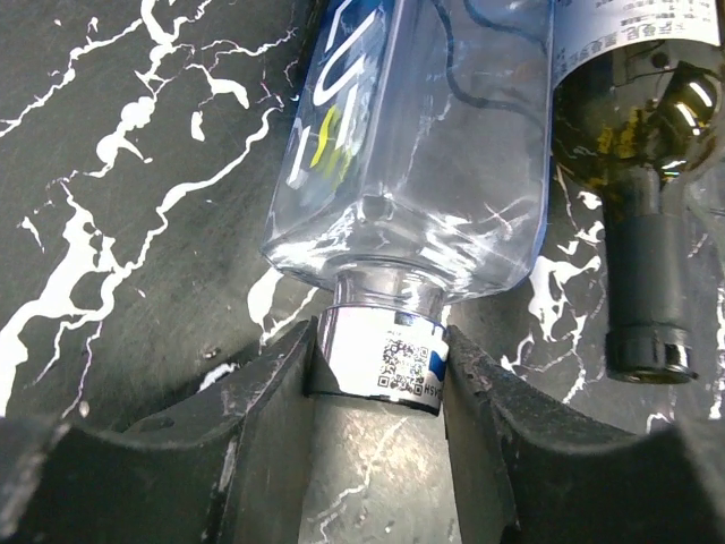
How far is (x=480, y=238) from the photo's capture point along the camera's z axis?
0.409ft

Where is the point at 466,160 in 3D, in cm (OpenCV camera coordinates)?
(2.8, -2.9, 12.8)

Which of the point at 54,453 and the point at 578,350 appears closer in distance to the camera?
the point at 54,453

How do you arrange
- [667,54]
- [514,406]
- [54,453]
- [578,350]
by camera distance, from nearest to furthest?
[54,453]
[514,406]
[667,54]
[578,350]

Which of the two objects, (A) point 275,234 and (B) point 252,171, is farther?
(B) point 252,171

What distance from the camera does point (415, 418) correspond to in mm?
184

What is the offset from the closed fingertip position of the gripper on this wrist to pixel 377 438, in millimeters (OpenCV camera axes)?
(1, 41, 28)

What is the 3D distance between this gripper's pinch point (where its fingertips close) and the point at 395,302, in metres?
0.026

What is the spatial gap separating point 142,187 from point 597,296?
0.207 m

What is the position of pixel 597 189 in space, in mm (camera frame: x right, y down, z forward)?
(95, -33, 193)

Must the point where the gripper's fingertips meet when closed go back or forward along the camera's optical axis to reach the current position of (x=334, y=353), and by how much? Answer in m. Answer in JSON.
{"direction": "back", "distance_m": 0.025}

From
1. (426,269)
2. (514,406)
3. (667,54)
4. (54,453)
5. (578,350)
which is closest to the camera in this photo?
(54,453)

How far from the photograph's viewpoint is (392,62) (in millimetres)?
131

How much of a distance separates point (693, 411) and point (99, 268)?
280 mm

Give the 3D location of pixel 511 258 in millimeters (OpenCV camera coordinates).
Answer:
(39, -3, 127)

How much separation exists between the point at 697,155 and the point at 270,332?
174mm

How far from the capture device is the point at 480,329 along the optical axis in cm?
20.5

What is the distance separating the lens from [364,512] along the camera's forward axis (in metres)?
0.168

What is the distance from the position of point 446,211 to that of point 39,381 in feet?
0.410

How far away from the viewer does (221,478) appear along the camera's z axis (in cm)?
7.1

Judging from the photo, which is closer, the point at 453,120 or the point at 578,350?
the point at 453,120

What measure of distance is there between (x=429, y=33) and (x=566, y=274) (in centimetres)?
14.3

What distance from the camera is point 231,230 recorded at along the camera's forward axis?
0.576 ft

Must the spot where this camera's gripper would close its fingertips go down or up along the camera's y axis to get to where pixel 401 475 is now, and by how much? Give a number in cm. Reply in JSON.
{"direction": "down", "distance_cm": 5.5}

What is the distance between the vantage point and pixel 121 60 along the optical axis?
0.175 m

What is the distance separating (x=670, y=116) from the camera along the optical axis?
0.178 m

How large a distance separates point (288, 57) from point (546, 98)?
4.28 inches
